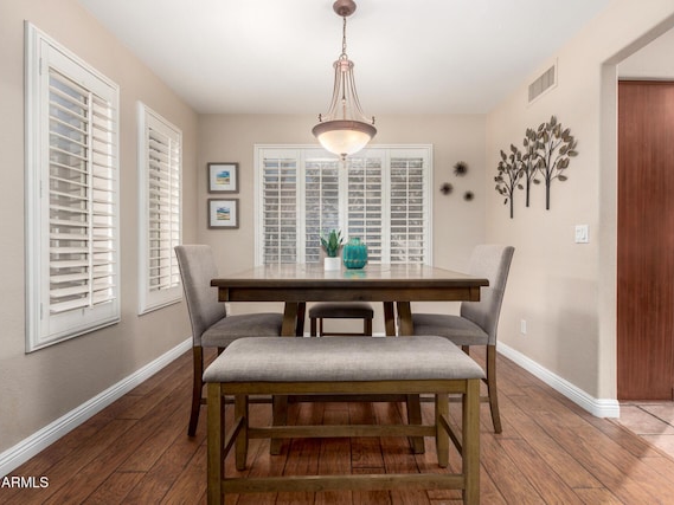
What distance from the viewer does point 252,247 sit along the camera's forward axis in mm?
4211

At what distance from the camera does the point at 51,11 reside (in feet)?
6.77

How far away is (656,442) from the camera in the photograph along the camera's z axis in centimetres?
199

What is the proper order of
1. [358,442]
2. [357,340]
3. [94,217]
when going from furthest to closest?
[94,217]
[358,442]
[357,340]

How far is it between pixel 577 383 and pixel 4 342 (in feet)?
10.4

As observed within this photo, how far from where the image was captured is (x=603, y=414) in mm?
2300

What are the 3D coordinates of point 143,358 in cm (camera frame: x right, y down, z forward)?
(-146, 81, 301)

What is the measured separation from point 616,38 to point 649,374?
6.80 ft

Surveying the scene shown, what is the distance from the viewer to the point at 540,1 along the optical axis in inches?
87.9

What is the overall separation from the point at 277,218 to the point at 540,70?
107 inches

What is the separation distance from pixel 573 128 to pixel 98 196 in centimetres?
307

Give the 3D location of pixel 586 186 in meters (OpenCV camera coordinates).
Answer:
(1.57, -0.42, 2.44)

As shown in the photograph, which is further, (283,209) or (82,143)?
(283,209)

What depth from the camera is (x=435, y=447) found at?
1.93 m

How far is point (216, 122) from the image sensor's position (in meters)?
4.20

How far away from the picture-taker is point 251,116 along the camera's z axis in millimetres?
4200

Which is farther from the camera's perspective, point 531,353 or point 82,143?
point 531,353

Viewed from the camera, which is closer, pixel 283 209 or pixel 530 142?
pixel 530 142

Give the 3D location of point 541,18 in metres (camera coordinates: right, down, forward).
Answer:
(1.26, -1.44, 2.40)

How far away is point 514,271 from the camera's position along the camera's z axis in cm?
354

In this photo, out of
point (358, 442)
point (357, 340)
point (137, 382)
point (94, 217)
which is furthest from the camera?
point (137, 382)

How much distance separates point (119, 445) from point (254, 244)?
8.05 ft

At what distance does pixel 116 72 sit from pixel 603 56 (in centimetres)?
307
